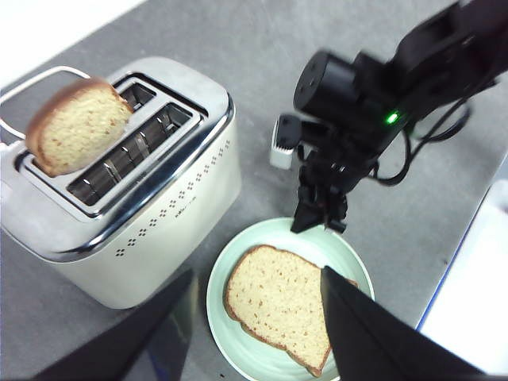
[request] nearest to the jaws — the toaster located at <115, 224> or the plate located at <256, 360>?
[reply] the toaster
[request] lateral delta fingertips to the bread located at <82, 121>
[reply] left 18 centimetres
[request] wrist view, how much up or down to line the jaws with the bread located at <82, 121>?
[reply] up 1 centimetre
[request] Moving forward 63 centimetres along where it's aimed, does the hand stay short of the bread located at <82, 121>?
[reply] no
